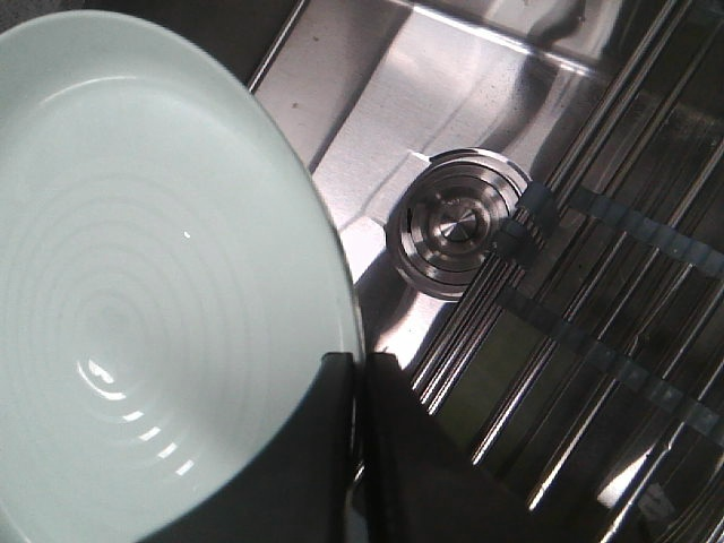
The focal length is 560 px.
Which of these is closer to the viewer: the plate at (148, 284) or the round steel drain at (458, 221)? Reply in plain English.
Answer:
The plate is in front.
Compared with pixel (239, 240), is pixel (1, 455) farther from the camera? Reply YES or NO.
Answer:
YES.
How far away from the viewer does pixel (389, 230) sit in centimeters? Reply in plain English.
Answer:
Pixel (389, 230) sits about 50.8cm away.
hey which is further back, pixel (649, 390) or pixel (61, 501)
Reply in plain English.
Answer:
Pixel (649, 390) is the farther one.
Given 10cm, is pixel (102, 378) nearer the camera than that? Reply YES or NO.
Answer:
NO.
